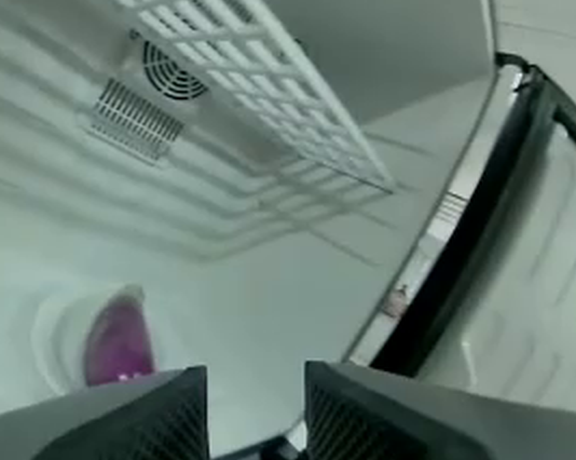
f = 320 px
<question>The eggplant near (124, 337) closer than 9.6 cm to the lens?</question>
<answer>No.</answer>
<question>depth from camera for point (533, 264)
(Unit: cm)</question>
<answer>29.0</answer>
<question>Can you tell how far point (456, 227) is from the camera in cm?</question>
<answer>28.3</answer>
